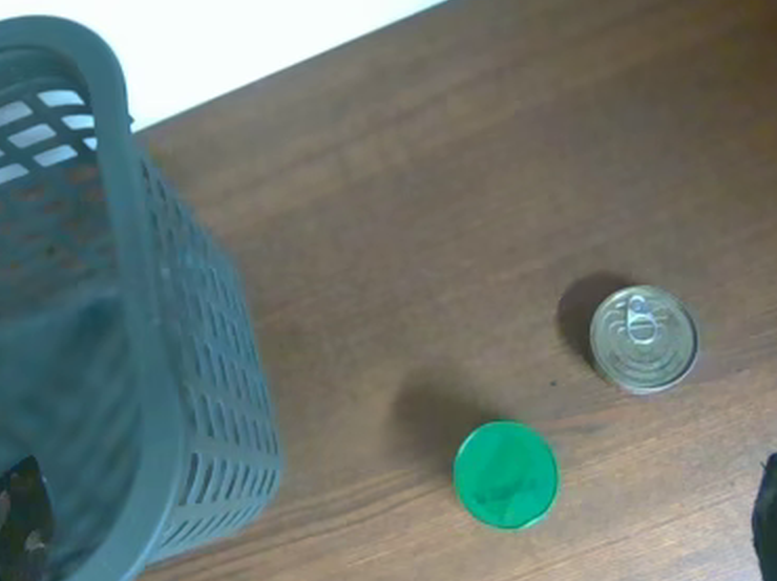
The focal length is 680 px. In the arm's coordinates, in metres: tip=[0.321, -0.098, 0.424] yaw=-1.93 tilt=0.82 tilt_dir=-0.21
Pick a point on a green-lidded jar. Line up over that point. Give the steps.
Green-lidded jar: pixel (505, 460)
Spot straight below the gripper: (499, 510)
Gap right in the picture ≈ 0.005 m
Gap up in the picture ≈ 0.030 m
Picture right, in the arm's axes = (cos(yaw), sin(yaw)) = (cos(-1.93), sin(-1.93)) = (-0.352, -0.936)
Picture up, in the arm's axes = (-sin(yaw), cos(yaw)) = (0.936, -0.352)
Move = gap right · picture right + gap up · picture up = 0.005 · (-0.352, -0.936) + 0.030 · (0.936, -0.352) = (0.026, -0.015) m
Goal = tip + move = (0.321, -0.098) + (0.026, -0.015) = (0.347, -0.113) m
Distance to move = √(0.026² + (-0.015)²) = 0.030 m
Lined up before the move (within 0.02 m)? 0.030 ≥ 0.02, so no
